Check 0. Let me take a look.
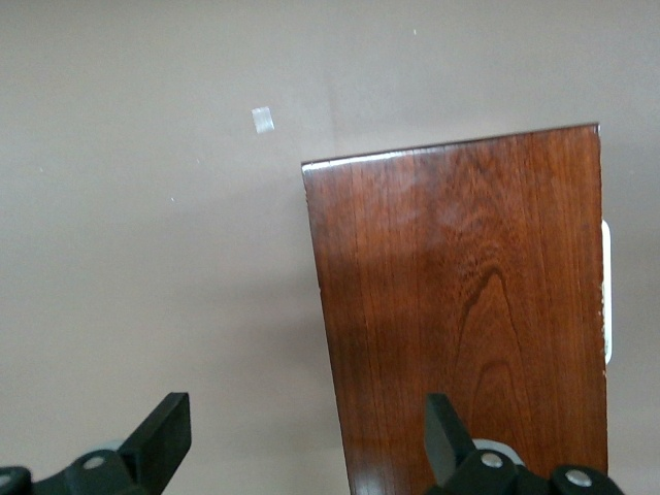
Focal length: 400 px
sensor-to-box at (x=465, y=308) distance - 36.0cm
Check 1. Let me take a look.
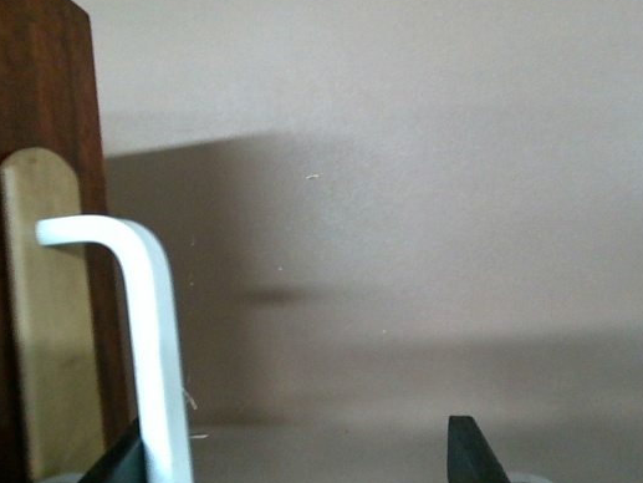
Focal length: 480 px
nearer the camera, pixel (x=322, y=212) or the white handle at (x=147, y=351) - The white handle at (x=147, y=351)
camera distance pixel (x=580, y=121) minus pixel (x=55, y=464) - 11.8cm
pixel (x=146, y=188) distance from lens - 29.4cm
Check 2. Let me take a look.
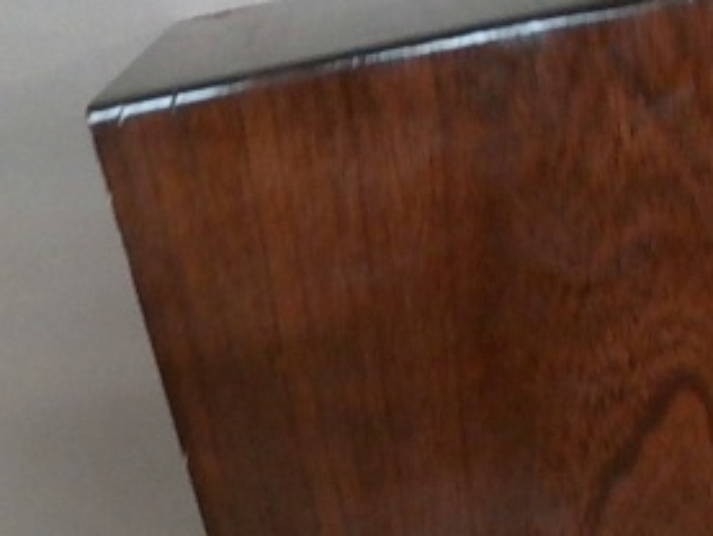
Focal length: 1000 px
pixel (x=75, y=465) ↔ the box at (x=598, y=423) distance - 33.3cm
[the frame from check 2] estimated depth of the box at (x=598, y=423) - 31.3cm
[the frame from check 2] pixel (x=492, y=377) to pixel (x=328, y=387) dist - 5.0cm
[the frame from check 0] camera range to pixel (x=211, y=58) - 51.8cm
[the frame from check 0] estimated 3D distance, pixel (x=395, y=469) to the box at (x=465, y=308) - 17.4cm
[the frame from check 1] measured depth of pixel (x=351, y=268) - 27.4cm
